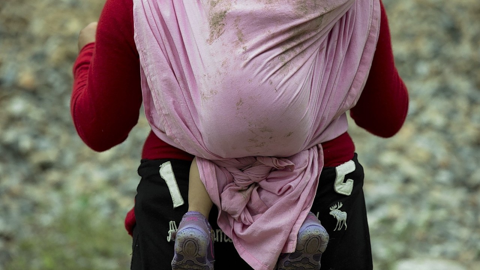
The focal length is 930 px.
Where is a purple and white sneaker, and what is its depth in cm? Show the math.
Pixel: (306, 247)
Opposite edges: (292, 269), (320, 224)
Size in pixels = √((320 − 292)² + (269 − 224)²) = 53 px
True size ≈ 8.0 cm
Depth = focal length × true size / size in pixels = 930 × 8.0 / 53 = 140.4 cm
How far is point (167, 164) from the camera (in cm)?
144.5
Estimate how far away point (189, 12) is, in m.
1.338
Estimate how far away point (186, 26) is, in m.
1.340
